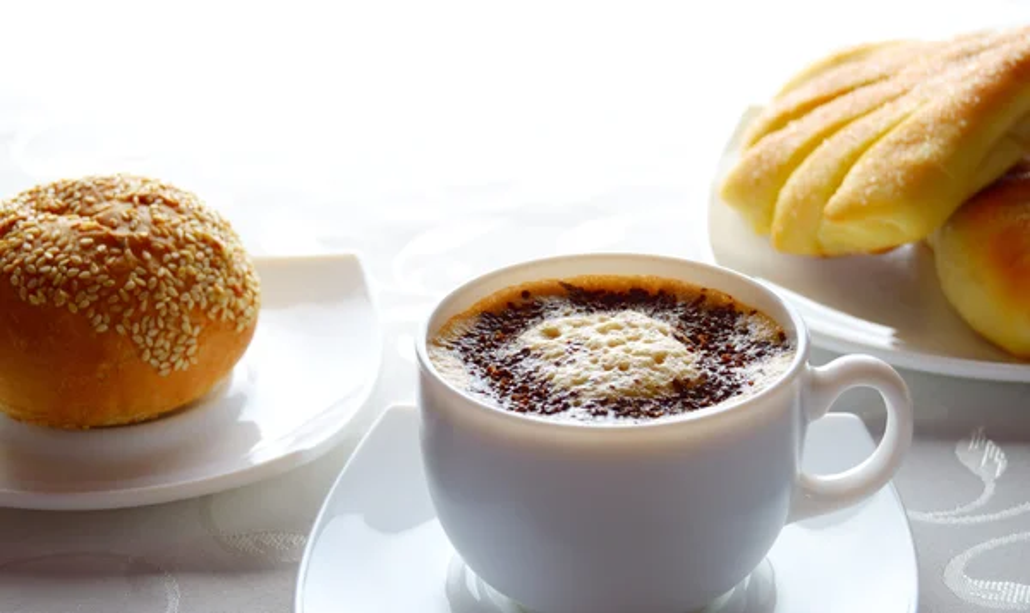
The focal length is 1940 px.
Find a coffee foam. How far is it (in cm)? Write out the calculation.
Location: (606, 347)
Opposite edges: (428, 347), (792, 351)
Span in the image = sqrt((792 - 428)^2 + (351 - 347)^2) = 364 px
Real span ≈ 8.4 cm
Distance = focal length * real span / span in the image = 1940 * 8.4 / 364 = 44.8 cm
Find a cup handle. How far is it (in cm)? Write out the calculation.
Location: (879, 459)
Opposite edges: (833, 510), (876, 359)
Span in the image = sqrt((876 - 833)^2 + (510 - 359)^2) = 157 px
Real span ≈ 3.6 cm
Distance = focal length * real span / span in the image = 1940 * 3.6 / 157 = 44.5 cm
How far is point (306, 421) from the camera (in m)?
0.529
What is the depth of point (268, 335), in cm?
58.3
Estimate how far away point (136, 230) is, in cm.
53.9
